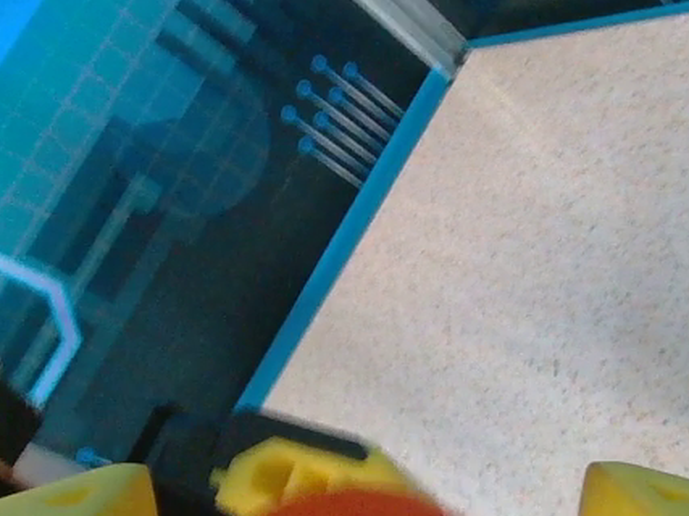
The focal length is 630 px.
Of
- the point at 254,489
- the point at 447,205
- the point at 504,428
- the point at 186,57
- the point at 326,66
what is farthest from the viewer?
the point at 326,66

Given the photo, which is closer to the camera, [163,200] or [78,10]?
[78,10]

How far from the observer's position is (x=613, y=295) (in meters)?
0.435

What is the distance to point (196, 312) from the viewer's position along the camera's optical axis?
75.7cm

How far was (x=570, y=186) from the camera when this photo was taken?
521 millimetres

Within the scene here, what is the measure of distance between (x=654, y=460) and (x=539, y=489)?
0.256ft

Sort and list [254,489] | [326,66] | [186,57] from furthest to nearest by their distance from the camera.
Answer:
[326,66] > [186,57] > [254,489]

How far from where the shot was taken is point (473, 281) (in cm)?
55.7

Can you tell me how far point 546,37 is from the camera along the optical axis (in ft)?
2.168

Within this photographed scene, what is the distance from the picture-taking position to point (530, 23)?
0.704m

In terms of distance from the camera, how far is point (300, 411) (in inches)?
26.12

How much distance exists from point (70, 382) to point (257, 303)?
230 mm

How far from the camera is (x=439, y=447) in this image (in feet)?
1.604

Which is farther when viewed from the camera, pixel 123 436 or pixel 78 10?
pixel 123 436

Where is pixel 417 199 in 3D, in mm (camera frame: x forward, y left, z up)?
(697, -80, 65)

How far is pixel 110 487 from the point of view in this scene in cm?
8.1

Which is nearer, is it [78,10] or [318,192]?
[78,10]

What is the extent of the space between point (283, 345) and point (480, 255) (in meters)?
0.308

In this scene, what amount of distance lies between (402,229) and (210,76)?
11.00 inches

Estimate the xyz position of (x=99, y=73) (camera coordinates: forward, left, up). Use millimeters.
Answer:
(667, 258, 194)

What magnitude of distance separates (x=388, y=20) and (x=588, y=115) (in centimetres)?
34.0

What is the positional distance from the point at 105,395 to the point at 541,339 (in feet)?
1.648

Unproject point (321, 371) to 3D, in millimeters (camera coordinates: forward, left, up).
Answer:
(670, 24, -120)
